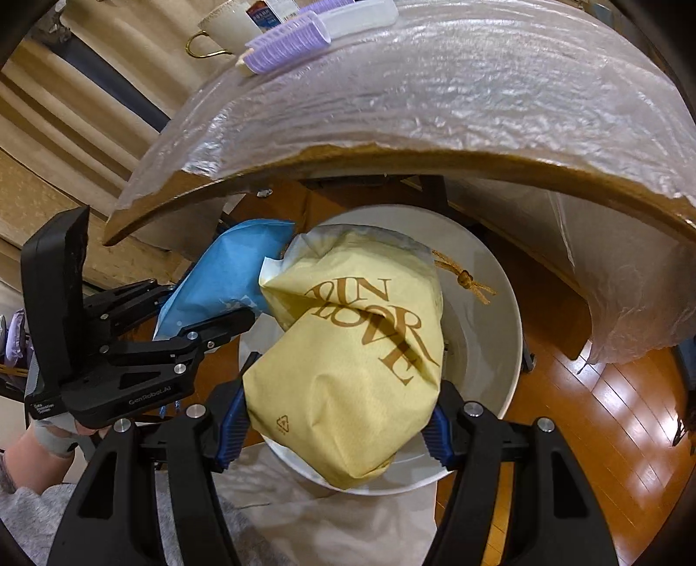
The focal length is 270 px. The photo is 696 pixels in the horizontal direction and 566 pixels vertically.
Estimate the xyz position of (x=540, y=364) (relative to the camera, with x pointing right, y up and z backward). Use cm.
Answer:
(68.8, -23.6, -68.0)

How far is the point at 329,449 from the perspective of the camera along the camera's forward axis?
0.223 feet

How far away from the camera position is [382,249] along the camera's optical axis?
10.6cm

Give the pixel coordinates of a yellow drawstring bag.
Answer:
[352, 348]

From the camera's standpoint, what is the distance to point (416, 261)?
10.6 cm

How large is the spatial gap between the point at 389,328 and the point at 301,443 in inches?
1.81

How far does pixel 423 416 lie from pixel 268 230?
11.7 cm

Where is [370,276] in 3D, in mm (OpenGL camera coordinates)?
(12, 6, -93)

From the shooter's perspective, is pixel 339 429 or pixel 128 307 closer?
pixel 339 429

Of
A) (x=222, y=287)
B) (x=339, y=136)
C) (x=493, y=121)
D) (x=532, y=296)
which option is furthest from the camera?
(x=532, y=296)

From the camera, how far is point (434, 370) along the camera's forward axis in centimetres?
8.0

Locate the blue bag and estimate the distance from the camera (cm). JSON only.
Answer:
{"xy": [226, 278], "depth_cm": 13.6}

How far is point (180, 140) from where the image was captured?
0.669 feet

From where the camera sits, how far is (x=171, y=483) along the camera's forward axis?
0.142 feet

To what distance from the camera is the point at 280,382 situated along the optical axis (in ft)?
0.264

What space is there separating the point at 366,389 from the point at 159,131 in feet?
4.767

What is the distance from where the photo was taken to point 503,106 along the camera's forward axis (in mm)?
65

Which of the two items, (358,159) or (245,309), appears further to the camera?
(245,309)

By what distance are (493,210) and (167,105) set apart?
1.429m
